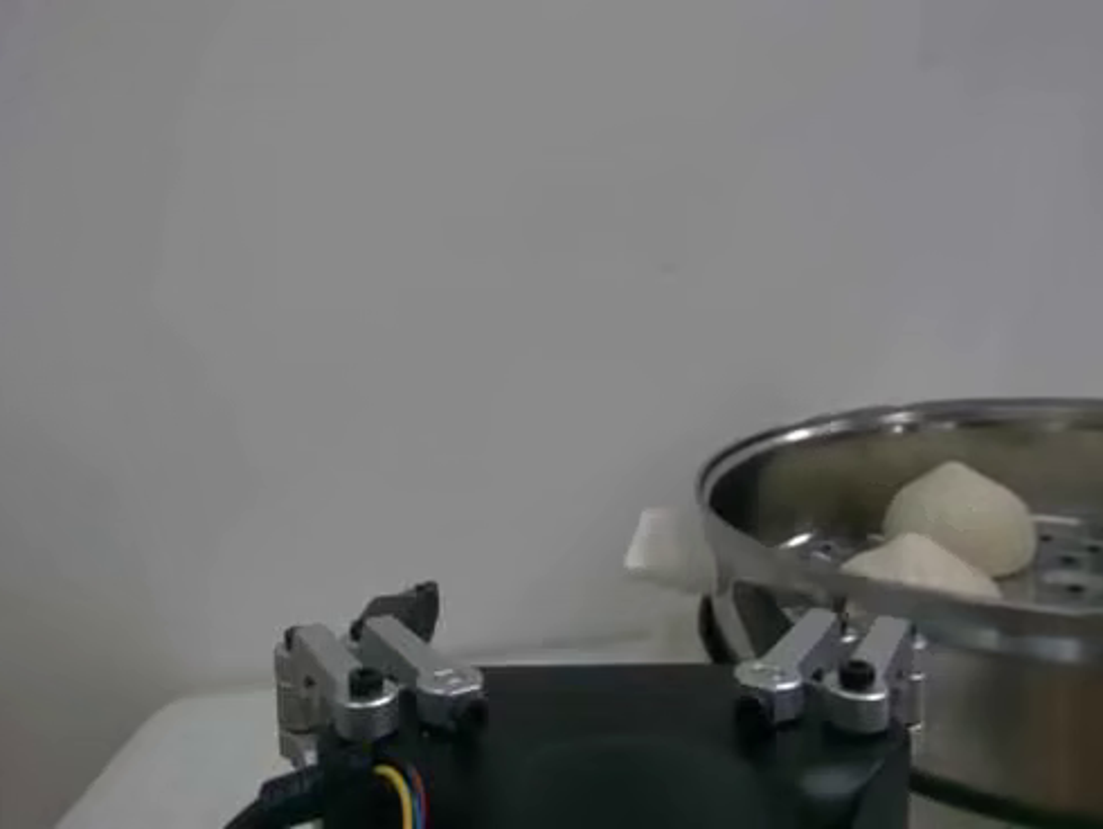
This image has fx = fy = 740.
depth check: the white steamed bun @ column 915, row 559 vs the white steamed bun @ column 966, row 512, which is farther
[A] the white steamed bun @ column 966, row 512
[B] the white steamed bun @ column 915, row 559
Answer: [A]
